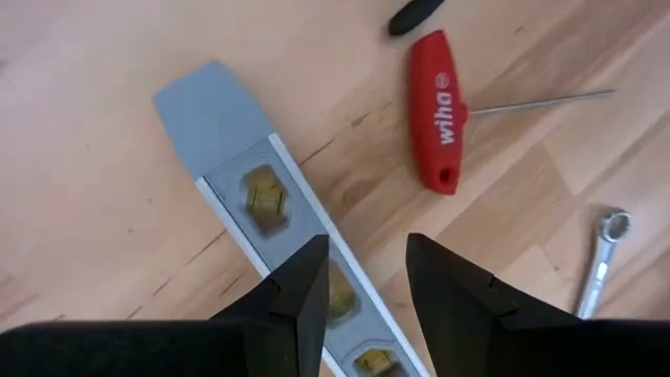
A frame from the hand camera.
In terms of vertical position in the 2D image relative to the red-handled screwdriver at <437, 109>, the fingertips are further down.
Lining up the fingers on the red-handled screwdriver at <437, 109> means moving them 3.5 centimeters right and 3.8 centimeters up.
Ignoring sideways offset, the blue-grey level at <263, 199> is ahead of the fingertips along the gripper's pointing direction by 4.0 centimeters.
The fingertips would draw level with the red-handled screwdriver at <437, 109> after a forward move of 6.4 centimeters.
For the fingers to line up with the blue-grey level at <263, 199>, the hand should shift 4.2 centimeters left.
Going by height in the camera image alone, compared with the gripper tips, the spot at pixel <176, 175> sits higher.
